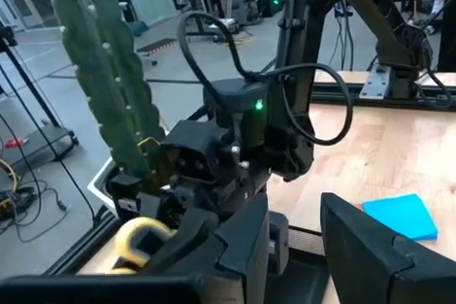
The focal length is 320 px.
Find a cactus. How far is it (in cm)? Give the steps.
Location: (97, 37)
Endpoints: (82, 88), (141, 64)
Size in the image = sqrt((141 - 82)^2 + (88 - 64)^2) = 64 px
Actual size: about 6.2 cm
Depth = focal length * actual size / size in the image = 320 * 6.2 / 64 = 31.0 cm
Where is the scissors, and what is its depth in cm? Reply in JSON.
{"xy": [140, 223], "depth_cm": 25.2}
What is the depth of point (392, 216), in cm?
42.3
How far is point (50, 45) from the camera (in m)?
5.45
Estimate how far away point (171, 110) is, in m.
2.92
